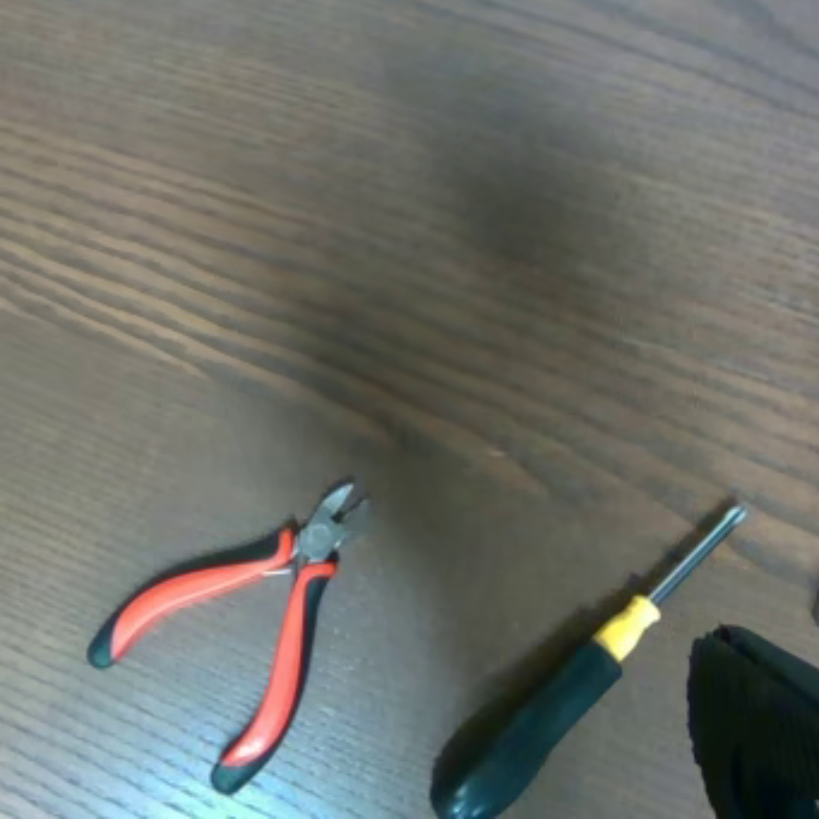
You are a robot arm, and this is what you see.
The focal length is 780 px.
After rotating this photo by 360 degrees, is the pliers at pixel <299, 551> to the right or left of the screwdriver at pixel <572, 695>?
Left
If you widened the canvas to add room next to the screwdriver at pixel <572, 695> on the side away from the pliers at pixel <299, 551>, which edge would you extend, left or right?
Right
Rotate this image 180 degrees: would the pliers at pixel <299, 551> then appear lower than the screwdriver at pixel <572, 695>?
Yes
